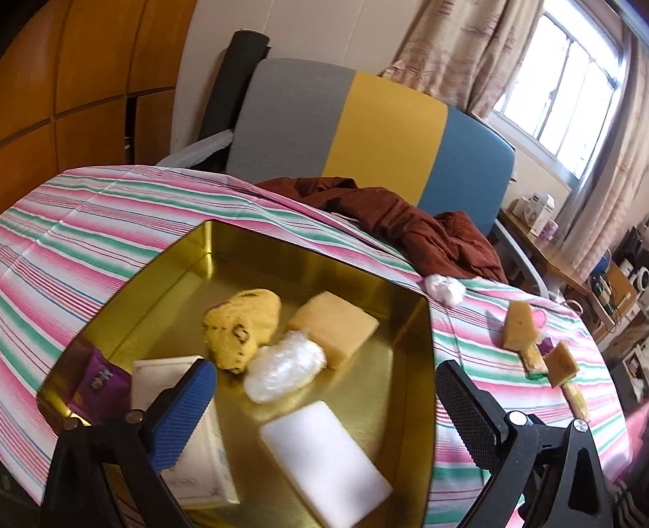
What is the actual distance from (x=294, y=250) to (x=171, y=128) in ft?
4.329

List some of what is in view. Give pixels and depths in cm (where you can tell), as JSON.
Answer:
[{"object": "purple packet", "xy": [98, 381]}, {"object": "cream carton", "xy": [206, 454], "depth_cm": 10.2}, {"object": "crumpled clear plastic ball", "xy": [283, 368]}, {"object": "yellow sock", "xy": [240, 325], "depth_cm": 18.4}, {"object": "flat white block", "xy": [326, 458], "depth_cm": 14.3}, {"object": "tan sponge block", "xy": [335, 325], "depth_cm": 23.2}]

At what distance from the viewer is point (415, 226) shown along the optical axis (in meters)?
0.417

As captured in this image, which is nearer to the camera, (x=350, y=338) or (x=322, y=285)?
(x=350, y=338)

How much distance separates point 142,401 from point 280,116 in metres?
0.955

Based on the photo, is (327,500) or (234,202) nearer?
(327,500)

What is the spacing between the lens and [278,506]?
12.5 centimetres

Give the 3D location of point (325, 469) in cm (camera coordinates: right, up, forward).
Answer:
(0.1, -13.5, 13.5)

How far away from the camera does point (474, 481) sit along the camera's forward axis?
15.3cm

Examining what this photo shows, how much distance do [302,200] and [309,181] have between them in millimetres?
112

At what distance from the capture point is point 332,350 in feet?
0.710

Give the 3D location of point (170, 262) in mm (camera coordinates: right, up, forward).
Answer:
(-158, 4, 237)

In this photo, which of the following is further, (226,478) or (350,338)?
(350,338)

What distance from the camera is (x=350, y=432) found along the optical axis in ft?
0.613

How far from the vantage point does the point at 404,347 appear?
267 mm

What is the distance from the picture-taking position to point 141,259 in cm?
27.7

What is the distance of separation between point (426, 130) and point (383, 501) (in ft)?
3.346

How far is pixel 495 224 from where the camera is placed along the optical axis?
3.100 ft
